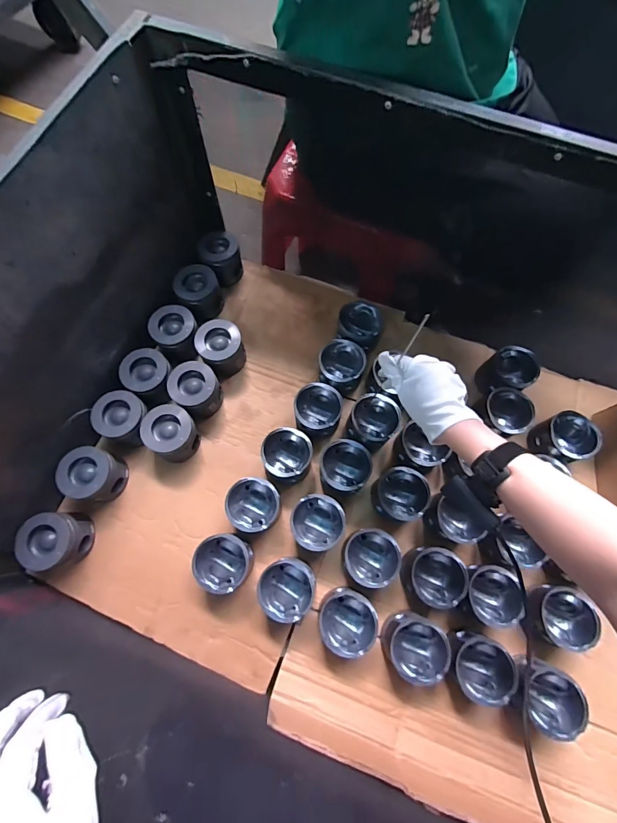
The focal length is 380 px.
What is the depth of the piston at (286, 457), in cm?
67.2
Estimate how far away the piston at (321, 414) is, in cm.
69.8
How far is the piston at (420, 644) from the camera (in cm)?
57.7
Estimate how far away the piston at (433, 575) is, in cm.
61.0
